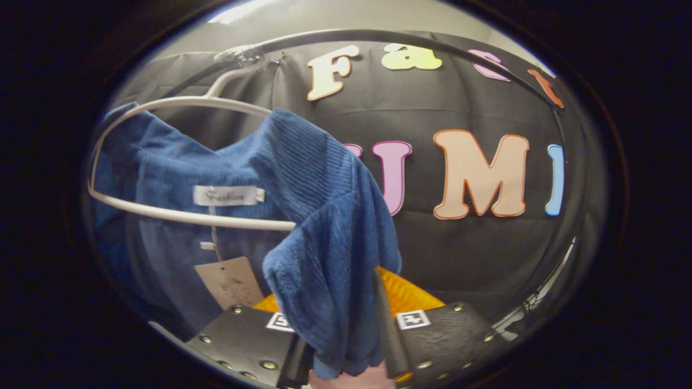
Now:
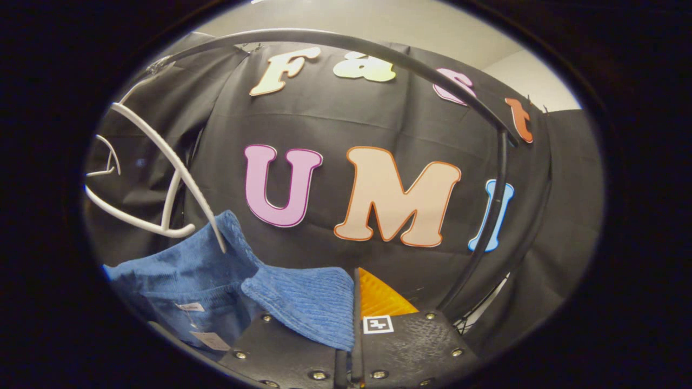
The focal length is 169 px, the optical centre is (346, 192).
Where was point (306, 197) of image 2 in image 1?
[402, 185]
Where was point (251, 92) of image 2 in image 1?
[308, 97]
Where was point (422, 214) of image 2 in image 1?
[507, 185]
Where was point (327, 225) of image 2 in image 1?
[423, 209]
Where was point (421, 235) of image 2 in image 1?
[508, 205]
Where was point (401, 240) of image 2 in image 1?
[492, 212]
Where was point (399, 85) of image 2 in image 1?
[449, 69]
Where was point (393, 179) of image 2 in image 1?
[478, 155]
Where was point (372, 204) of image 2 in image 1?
[465, 182]
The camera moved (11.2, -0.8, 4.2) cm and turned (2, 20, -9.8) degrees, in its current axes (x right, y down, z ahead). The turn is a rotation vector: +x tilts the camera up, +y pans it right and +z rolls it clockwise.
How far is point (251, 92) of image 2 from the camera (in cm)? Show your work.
Same point in image 1: (308, 97)
Lens distortion: too large to triangulate
Depth by eye ≈ 50.8 cm
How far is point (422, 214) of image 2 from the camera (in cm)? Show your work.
Same point in image 1: (507, 185)
Lens distortion: too large to triangulate
Depth by eye ≈ 45.8 cm
